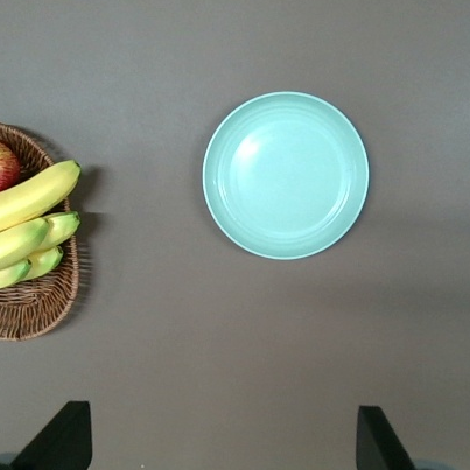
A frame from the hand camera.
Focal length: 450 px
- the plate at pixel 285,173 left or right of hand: Right.
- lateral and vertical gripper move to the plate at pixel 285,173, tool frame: 0.049 m right; 0.135 m up.
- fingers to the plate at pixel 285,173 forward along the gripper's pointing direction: 0.408 m.
